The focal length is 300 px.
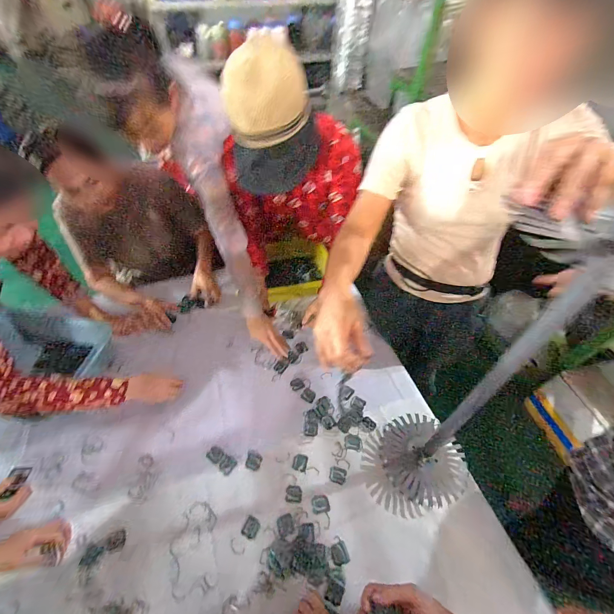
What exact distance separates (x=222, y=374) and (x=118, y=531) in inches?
16.25

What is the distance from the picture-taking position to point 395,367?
942mm

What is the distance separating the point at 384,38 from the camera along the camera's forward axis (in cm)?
209.7

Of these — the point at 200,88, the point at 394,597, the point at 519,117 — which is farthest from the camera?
the point at 200,88

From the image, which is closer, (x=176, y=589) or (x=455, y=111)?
(x=455, y=111)

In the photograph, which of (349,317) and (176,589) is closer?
(349,317)

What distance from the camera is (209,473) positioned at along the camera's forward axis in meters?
0.750

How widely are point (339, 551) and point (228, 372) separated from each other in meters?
0.519

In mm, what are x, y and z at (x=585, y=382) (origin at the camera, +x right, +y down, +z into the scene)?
(1189, 324, 1277)

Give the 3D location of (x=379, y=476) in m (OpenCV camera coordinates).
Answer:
(0.180, 0.422, 0.744)

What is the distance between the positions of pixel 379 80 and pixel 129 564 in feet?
9.838

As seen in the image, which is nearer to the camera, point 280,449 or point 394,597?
point 394,597

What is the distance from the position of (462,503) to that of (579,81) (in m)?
0.869

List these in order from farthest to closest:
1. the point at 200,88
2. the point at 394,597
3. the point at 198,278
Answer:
the point at 198,278, the point at 200,88, the point at 394,597

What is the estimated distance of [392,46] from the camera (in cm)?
209.2

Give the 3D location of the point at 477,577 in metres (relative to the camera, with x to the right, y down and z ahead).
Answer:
(0.374, 0.595, 0.658)

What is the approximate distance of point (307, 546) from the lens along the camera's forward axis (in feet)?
2.172

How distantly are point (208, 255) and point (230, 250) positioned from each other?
0.621ft

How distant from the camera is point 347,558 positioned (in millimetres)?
651

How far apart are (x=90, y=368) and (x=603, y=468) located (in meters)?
1.204

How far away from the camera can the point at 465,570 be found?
26.38 inches

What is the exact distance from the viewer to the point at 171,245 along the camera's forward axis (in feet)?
4.315

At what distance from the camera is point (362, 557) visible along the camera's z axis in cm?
65.2
